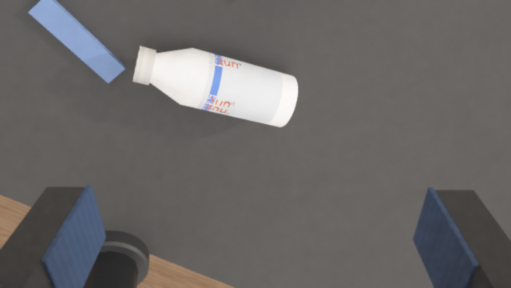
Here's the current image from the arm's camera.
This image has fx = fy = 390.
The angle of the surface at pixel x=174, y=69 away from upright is 51°.
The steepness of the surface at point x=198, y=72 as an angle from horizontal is 35°.
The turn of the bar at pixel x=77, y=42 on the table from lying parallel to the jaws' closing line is 53°.
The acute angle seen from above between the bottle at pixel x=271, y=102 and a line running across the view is 20°.
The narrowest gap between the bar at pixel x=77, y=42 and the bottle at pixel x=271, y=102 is 12 mm.
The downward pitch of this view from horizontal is 55°.
